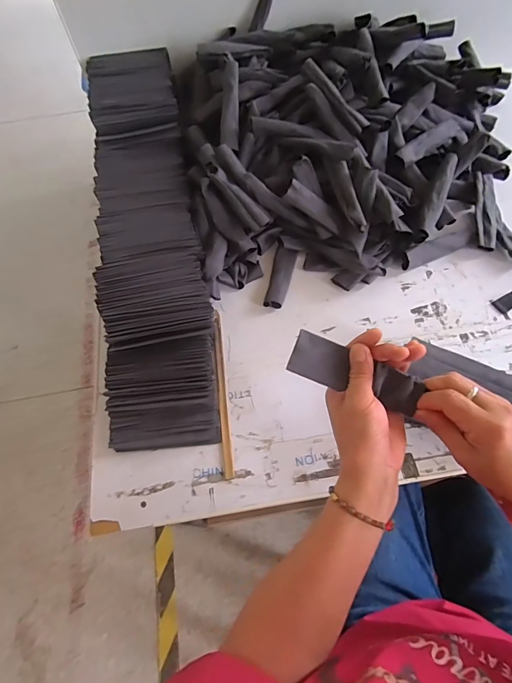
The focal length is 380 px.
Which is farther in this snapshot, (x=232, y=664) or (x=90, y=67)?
(x=90, y=67)

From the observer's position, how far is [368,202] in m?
0.624

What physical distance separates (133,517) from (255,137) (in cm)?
64.8

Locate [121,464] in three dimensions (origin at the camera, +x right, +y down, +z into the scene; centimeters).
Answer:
(-19.1, 17.5, 54.1)

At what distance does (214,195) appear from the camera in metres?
0.646

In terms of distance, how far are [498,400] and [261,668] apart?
11.78 inches

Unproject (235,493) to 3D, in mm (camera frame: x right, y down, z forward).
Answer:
(-27, 207, 519)

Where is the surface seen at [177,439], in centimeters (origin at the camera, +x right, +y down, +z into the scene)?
(-11.2, 14.0, 54.4)

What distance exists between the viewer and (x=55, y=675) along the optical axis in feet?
3.511

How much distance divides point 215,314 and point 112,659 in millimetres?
1106

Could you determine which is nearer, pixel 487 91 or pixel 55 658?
pixel 487 91

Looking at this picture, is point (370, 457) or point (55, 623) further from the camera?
point (55, 623)

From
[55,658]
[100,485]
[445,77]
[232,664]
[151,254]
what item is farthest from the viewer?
[55,658]

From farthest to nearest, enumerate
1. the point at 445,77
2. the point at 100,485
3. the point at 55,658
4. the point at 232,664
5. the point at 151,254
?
the point at 55,658
the point at 445,77
the point at 151,254
the point at 100,485
the point at 232,664

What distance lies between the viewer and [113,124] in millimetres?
706

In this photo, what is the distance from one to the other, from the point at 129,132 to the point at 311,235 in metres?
0.397

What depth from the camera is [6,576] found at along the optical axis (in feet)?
3.726

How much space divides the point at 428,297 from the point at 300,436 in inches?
12.80

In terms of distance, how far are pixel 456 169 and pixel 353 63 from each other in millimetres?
254

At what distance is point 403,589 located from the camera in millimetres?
518

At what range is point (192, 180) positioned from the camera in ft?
2.222

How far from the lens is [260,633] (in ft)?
1.071

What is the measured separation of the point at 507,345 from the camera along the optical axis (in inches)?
23.49
